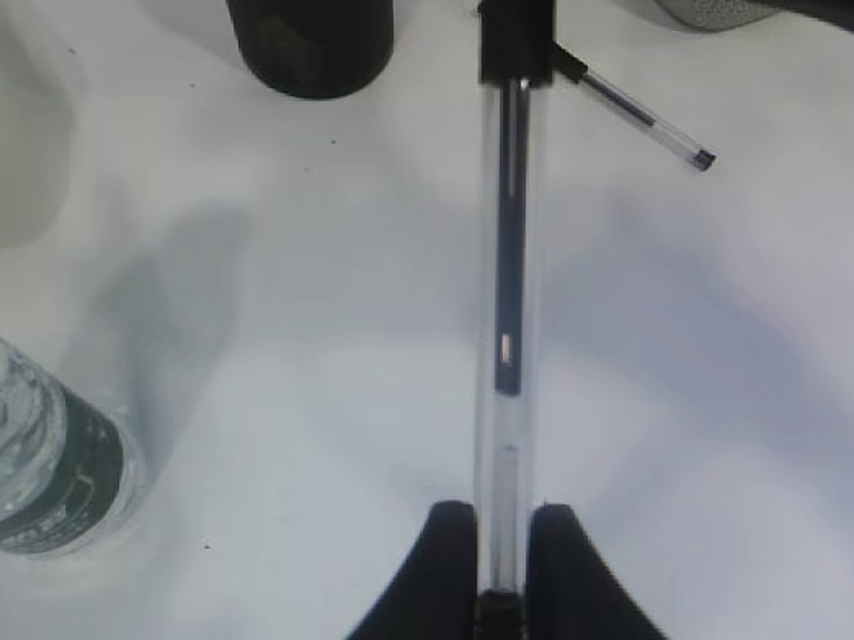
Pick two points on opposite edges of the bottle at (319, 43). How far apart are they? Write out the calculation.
True span ~ 7.5 cm
Opposite edges: (239, 43), (392, 43)
Span in pixels = 392 - 239 = 153 px
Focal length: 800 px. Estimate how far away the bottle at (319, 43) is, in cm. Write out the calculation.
Depth = focal length * true span / span in pixels = 800 * 7.5 / 153 = 39.2 cm
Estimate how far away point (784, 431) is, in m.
0.371
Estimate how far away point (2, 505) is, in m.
0.242
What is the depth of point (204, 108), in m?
0.404
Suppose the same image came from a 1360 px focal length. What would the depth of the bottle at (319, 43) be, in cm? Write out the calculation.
Depth = focal length * true span / span in pixels = 1360 * 7.5 / 153 = 66.7 cm
